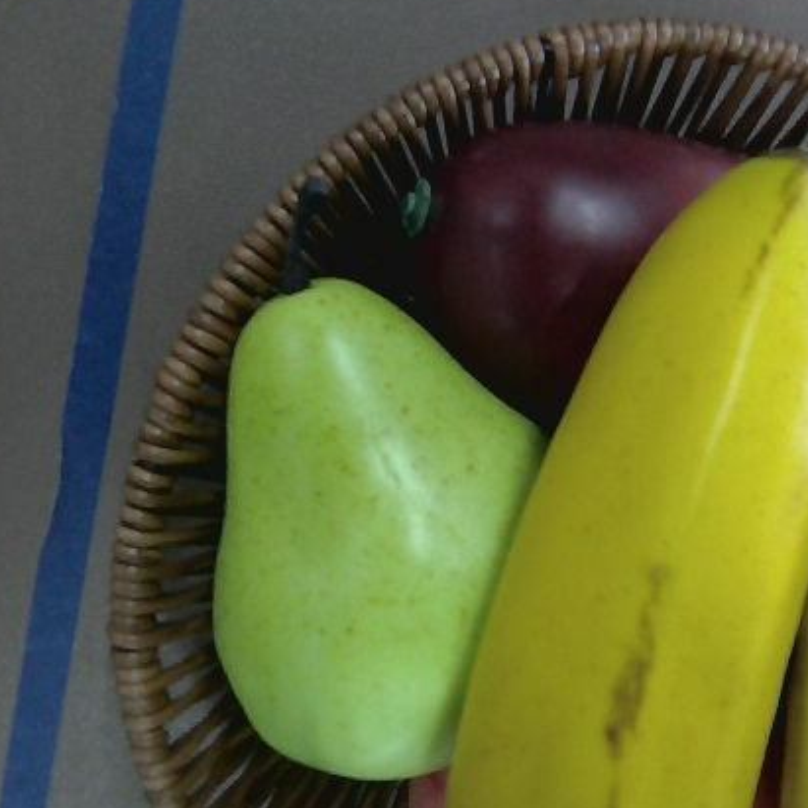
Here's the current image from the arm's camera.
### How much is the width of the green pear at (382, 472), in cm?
5.0 centimetres.

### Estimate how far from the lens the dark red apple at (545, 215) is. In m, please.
0.159 metres.

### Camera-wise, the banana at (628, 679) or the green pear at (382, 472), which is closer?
The banana.

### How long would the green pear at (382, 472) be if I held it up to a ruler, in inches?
3.1 inches.

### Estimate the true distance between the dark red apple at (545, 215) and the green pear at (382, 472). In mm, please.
54 millimetres.

